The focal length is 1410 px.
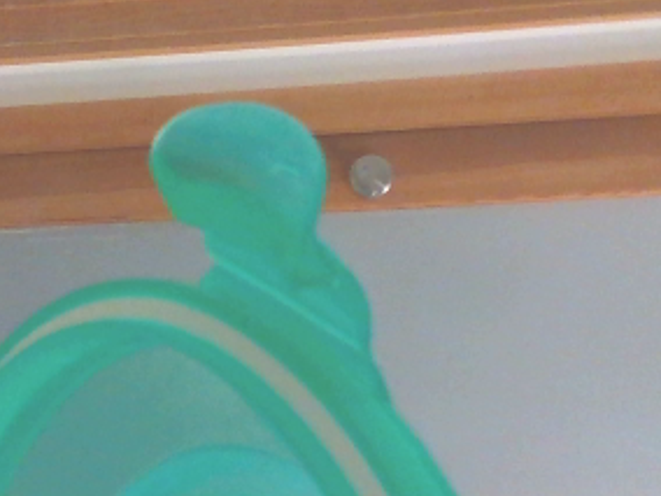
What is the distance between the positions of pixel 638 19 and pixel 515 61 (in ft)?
0.681

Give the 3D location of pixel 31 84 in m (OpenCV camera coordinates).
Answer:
(-0.381, -0.209, 1.786)

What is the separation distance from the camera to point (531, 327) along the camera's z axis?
1869mm

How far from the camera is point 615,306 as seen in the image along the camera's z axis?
6.076 feet

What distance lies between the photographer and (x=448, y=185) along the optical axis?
1866 mm

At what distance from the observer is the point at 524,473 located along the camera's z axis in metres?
1.889

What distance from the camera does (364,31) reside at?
161.5 centimetres

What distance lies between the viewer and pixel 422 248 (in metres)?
1.882

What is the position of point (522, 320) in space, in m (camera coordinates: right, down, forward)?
(0.249, 0.095, 1.870)

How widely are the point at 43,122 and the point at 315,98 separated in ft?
1.173

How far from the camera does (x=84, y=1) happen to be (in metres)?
1.630

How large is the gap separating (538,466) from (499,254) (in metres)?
0.285

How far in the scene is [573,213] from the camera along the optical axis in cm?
185.1

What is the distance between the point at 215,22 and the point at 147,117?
25.0 centimetres

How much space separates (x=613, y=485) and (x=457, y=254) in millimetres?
360

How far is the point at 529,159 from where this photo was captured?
1.854 metres

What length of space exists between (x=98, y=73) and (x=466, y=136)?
1.593 ft

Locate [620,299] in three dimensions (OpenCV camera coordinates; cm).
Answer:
(36.8, 6.6, 185.1)
